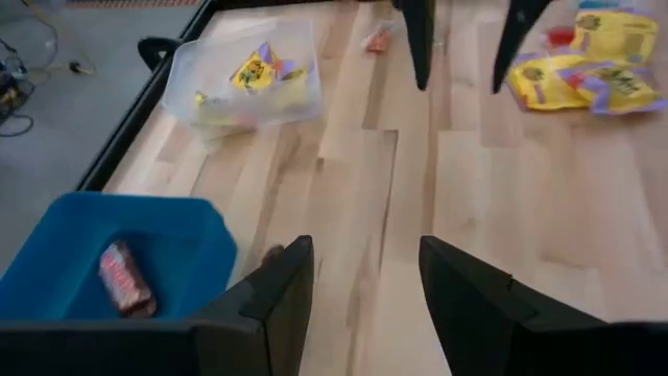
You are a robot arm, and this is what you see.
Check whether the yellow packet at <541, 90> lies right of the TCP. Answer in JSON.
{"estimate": true}
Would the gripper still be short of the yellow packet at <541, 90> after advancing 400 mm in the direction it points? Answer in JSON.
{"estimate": false}
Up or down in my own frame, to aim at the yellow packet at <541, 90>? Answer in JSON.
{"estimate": "up"}
